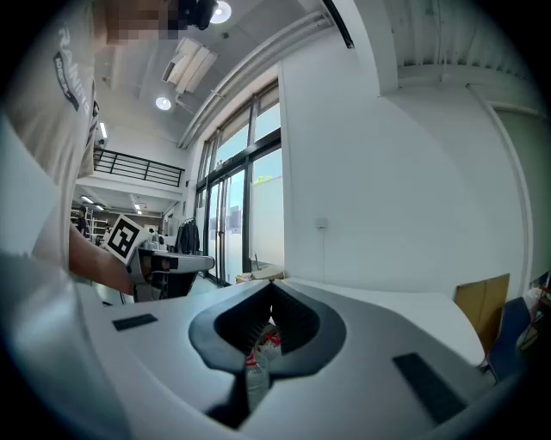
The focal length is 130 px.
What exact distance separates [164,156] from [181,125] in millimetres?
1473

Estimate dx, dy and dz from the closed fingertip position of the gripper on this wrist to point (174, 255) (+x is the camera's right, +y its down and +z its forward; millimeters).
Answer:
(-146, 2, 56)

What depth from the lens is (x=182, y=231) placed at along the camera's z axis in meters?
2.789

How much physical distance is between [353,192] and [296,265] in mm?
788

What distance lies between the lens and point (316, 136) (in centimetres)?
111.5

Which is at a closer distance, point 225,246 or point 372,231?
point 372,231

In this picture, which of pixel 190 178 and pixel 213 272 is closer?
pixel 213 272

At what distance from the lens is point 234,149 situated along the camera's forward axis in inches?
105.94

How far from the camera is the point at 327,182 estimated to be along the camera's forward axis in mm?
1032

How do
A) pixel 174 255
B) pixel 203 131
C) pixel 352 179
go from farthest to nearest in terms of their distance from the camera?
pixel 203 131 → pixel 352 179 → pixel 174 255

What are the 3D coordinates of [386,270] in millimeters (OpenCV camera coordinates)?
(756, 353, 699)

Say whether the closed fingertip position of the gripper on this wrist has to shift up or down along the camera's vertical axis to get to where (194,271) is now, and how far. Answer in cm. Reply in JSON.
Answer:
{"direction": "down", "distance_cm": 2.9}

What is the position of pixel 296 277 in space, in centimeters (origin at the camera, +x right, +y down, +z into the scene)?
(19.1, 53.8, 113.0)

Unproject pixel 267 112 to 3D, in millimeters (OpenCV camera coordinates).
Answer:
(-170, -2130, 2155)

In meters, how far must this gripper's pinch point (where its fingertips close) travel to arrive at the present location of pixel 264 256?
1.778

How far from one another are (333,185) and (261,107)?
2.679 m

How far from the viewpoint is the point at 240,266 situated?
210.4cm

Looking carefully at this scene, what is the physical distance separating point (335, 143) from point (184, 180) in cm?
510.0

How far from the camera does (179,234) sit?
9.368ft

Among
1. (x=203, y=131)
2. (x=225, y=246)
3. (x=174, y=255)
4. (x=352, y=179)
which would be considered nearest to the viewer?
(x=174, y=255)

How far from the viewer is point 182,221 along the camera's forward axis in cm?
371.9

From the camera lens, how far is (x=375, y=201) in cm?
79.1

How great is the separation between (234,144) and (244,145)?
0.470 meters

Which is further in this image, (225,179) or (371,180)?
(225,179)

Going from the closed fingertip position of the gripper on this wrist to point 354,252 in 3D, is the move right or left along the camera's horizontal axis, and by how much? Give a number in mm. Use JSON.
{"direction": "right", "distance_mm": 585}

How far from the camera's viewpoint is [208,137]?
12.949 feet

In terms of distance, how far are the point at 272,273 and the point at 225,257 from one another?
5.463ft
